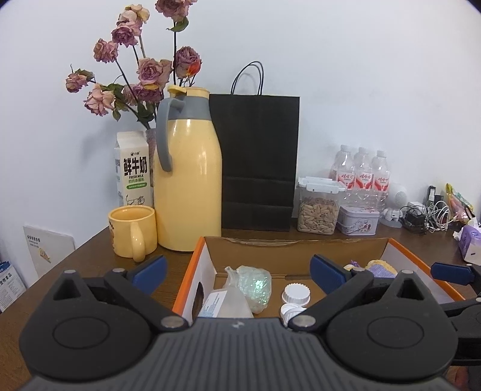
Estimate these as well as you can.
**Which half of the photo could be discarded by mistake without losing the part of the milk carton at (131, 149), left or right?**
right

**With columns numbered from the right edge, is the column shift that would bring the yellow mug to the centre negative or positive?**
negative

**Which is safer from a crop that removes the top part of the photo, the yellow thermos jug or the yellow mug?**
the yellow mug

